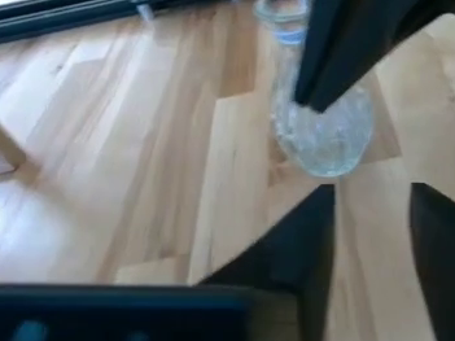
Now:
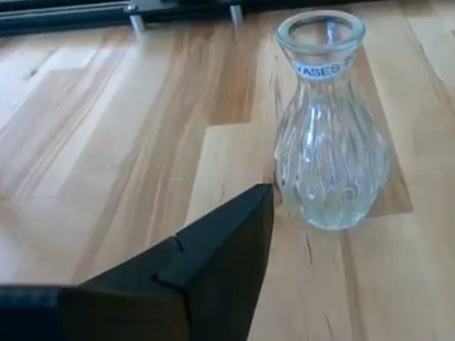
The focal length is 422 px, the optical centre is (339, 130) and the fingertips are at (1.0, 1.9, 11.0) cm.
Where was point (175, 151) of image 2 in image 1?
[190, 122]
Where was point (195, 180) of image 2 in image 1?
[209, 146]
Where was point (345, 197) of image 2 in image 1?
[336, 147]
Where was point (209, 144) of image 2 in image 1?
[219, 114]
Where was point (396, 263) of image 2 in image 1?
[386, 200]
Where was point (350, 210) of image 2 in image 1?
[343, 158]
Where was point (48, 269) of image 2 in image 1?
[93, 235]
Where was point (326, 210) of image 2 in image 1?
[320, 159]
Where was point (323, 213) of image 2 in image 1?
[318, 162]
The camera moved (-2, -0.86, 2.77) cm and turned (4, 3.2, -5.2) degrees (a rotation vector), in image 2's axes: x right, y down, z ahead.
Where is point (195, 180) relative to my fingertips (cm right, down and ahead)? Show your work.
Match in image 1: (209, 146)
Lens distortion: small
With the camera's turn undone = (209, 146) rotated by (-4, -3.2, 5.2) degrees = (180, 163)
Shift in y = 163 - 180 = -17 px
Pixels from centre = 163 - 130 = 33 px
Depth = (focal length · move down - pixels from centre · move ahead) / shift = (422 · (-0.86) - 33 · 2.77) / (-17) = (-362.92 - 91.41) / (-17) = -454.33 / (-17) = 26.7 cm
Right of the camera = (x - centre x) · depth / focal length = (195 - 339) · 26.7 / 422 = -9.1 cm
Down from the camera = (y - centre y) · depth / focal length = (180 - 130) · 26.7 / 422 = 3.2 cm
From the fingertips = (right, down, depth) - fingertips = (-9.1, 3.2, 26.7) - (1.0, 1.9, 11.0) = (-10.1, 1.3, 15.7) cm
Would the fingertips close on that exact spot? no
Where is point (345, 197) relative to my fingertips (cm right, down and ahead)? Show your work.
Match in image 1: (336, 147)
Lens distortion: small
With the camera's turn undone = (336, 147) rotated by (-4, -3.2, 5.2) degrees = (309, 175)
Shift in x = 309 - 345 = -36 px
Pixels from centre = 309 - 339 = -30 px
Depth = (focal length · move right - pixels from centre · move ahead) / shift = (422 · (-2) - (-30) · 2.77) / (-36) = (-844 - (-83.1)) / (-36) = -760.9 / (-36) = 21.1 cm
Right of the camera = (x - centre x) · depth / focal length = (345 - 339) · 21.1 / 422 = 0.3 cm
Down from the camera = (y - centre y) · depth / focal length = (197 - 130) · 21.1 / 422 = 3.4 cm
From the fingertips = (right, down, depth) - fingertips = (0.3, 3.4, 21.1) - (1.0, 1.9, 11.0) = (-0.7, 1.5, 10.1) cm
Would the fingertips close on that exact spot? no
